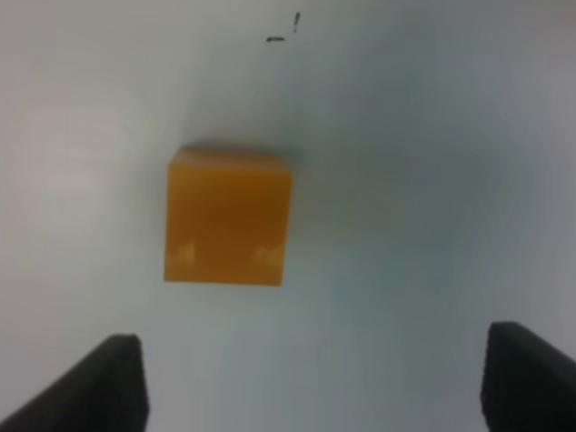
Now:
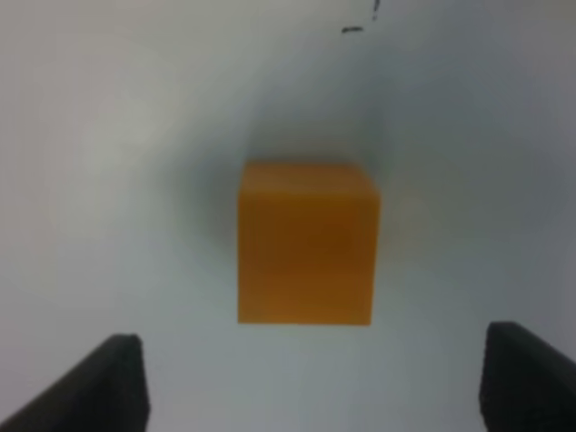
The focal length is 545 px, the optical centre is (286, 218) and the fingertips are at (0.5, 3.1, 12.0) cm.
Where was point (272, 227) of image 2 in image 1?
[197, 196]
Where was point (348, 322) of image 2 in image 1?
[261, 282]
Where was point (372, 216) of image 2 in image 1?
[282, 190]
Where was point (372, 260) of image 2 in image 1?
[282, 228]
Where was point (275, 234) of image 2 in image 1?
[199, 202]
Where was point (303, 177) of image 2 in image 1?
[228, 160]
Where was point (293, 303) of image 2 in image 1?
[213, 264]
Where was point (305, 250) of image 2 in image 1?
[225, 218]
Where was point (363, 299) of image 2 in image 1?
[275, 262]
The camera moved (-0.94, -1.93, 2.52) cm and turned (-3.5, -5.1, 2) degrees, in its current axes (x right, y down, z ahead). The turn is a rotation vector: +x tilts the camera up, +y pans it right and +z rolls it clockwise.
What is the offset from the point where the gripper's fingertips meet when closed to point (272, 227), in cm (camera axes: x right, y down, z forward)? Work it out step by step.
Same point in image 1: (197, 196)
Lens distortion: small
With the camera's turn undone = (197, 196) rotated by (3.5, 5.1, -2) degrees = (245, 165)
Disparity in y = 165 - 227 = -62 px
Pixels from centre = 165 - 218 = -53 px
Depth = (focal length * move down - pixels from centre * move ahead) / disparity = (545 * (-1.93) - (-53) * 2.52) / (-62) = (-1051.85 - (-133.56)) / (-62) = -918.29 / (-62) = 14.8 cm
Right of the camera = (x - centre x) * depth / focal length = (272 - 286) * 14.8 / 545 = -0.4 cm
Down from the camera = (y - centre y) * depth / focal length = (227 - 218) * 14.8 / 545 = 0.2 cm
From the fingertips = (right, down, depth) - fingertips = (-0.4, 0.2, 14.8) - (0.5, 3.1, 12.0) = (-0.9, -2.9, 2.8) cm
Is that point where the fingertips would close? no
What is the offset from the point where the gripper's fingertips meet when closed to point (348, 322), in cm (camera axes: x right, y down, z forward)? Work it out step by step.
Same point in image 1: (261, 282)
Lens distortion: small
With the camera's turn undone = (261, 282) rotated by (3.5, 5.1, -2) degrees = (311, 248)
Disparity in y = 248 - 322 = -74 px
Pixels from centre = 248 - 218 = 30 px
Depth = (focal length * move down - pixels from centre * move ahead) / disparity = (545 * (-1.93) - 30 * 2.52) / (-74) = (-1051.85 - 75.6) / (-74) = -1127.45 / (-74) = 15.2 cm
Right of the camera = (x - centre x) * depth / focal length = (348 - 286) * 15.2 / 545 = 1.7 cm
Down from the camera = (y - centre y) * depth / focal length = (322 - 218) * 15.2 / 545 = 2.9 cm
From the fingertips = (right, down, depth) - fingertips = (1.7, 2.9, 15.2) - (0.5, 3.1, 12.0) = (1.2, -0.2, 3.2) cm
Is that point where the fingertips would close? no
